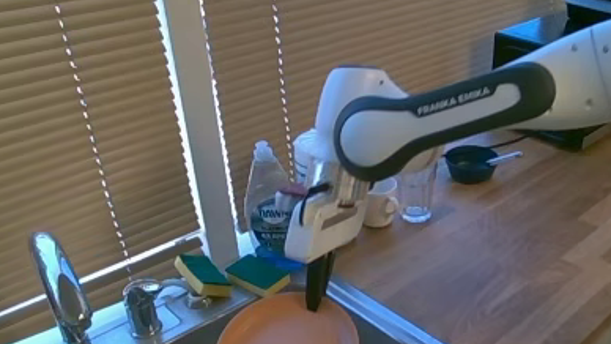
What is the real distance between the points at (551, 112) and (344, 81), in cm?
27.5
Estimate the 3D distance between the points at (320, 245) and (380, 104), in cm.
22.0
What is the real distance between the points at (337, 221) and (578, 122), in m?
0.350
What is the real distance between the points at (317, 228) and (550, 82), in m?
0.339
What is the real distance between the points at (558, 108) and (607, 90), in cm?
5.4
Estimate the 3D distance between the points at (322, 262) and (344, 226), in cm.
6.3
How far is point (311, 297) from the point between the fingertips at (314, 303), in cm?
1.5
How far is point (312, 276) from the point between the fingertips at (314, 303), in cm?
4.8
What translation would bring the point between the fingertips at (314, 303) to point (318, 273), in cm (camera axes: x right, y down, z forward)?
1.0, -4.7, -2.9
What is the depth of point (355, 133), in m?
0.731
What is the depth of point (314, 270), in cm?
90.7
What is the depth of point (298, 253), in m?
0.817
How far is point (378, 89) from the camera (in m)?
0.831
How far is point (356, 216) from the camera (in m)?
0.962
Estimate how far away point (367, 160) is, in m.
0.730
